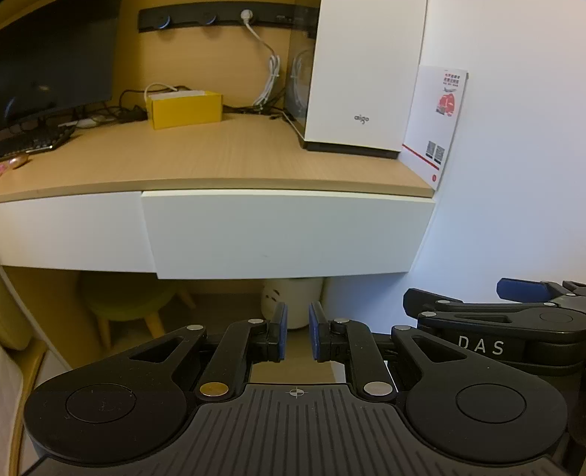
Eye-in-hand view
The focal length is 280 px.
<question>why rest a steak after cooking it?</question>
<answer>Resting lets the juices redistribute so less runs out when you cut it.</answer>
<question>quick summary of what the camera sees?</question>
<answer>A black gripper faces a wood-topped desk with white fronts, holding a monitor, a yellow box and a white computer case, with a stool underneath.</answer>
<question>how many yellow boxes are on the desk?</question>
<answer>just one</answer>
<question>Estimate how far from the lens the spot at (258,79) is. Use inches. Reply in plain English.</question>
<answer>It's 28.7 inches away.</answer>
<question>Distance from camera to the tabletop at (220,155): does it exceed 10 inches? Yes or no?</question>
<answer>Yes</answer>
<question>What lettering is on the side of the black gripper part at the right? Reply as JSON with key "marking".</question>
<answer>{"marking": "DAS"}</answer>
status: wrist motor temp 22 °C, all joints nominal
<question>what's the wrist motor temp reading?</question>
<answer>The wrist motor temp is 22 °C.</answer>
